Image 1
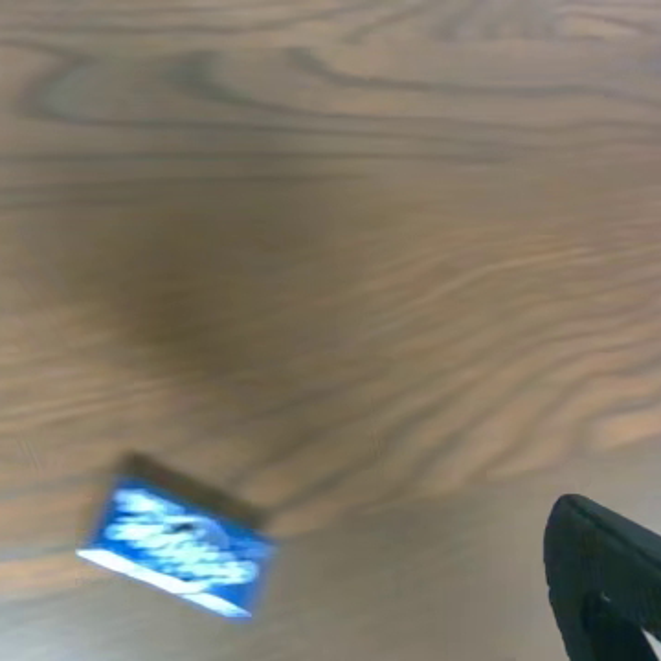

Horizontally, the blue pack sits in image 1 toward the left.
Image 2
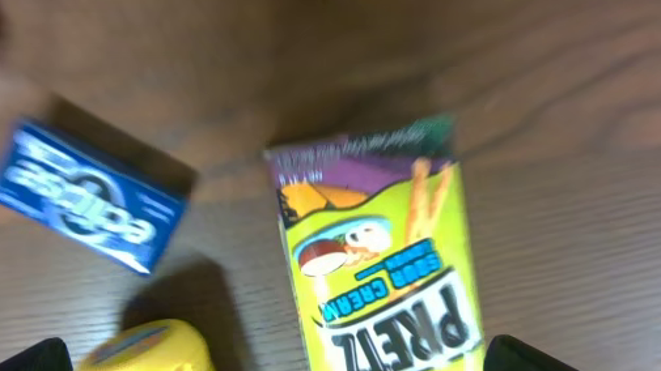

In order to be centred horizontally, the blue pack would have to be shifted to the right.
